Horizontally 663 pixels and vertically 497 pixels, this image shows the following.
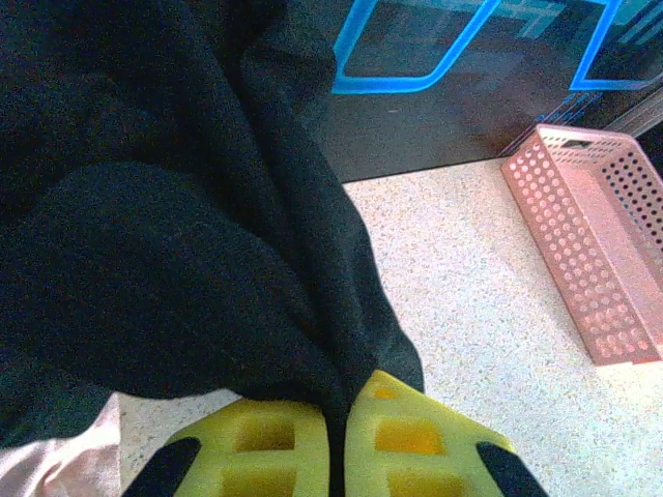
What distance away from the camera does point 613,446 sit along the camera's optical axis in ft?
1.52

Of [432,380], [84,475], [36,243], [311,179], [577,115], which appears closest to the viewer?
[36,243]

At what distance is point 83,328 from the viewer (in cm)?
6.5

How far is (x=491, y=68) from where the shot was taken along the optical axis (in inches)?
15.28

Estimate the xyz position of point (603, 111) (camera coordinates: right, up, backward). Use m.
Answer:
(0.436, 0.219, -0.640)

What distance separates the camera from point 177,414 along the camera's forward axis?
12.02 inches

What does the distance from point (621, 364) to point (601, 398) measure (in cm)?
7.3

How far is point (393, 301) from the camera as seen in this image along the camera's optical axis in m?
0.43

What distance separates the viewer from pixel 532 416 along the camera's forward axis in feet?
1.43

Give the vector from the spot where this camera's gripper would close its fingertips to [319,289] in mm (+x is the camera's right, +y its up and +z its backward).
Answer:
(-4, 26, 16)

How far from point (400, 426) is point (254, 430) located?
26mm

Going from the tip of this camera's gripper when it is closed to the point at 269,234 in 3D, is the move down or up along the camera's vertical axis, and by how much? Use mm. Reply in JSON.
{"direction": "up", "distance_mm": 37}

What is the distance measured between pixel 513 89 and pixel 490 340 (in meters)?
0.28

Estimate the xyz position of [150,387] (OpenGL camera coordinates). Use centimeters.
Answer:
(-3.0, -2.3, -6.7)

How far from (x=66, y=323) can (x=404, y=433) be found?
0.195 feet

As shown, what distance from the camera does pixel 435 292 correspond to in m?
0.46

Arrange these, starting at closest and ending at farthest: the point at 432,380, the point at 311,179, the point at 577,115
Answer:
1. the point at 311,179
2. the point at 432,380
3. the point at 577,115

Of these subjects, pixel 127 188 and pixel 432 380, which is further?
pixel 432 380

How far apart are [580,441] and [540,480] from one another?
0.08 m

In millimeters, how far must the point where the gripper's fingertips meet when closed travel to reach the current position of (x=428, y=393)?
337

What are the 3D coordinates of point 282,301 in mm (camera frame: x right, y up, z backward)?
(-9, -10, -73)

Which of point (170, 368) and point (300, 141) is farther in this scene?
point (300, 141)

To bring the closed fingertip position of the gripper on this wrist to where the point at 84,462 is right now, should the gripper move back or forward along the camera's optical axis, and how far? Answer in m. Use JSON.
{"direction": "forward", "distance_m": 0.157}

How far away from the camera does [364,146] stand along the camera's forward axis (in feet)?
1.38

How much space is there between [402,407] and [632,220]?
790 millimetres

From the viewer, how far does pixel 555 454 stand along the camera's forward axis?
0.43 meters

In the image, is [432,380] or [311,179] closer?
[311,179]
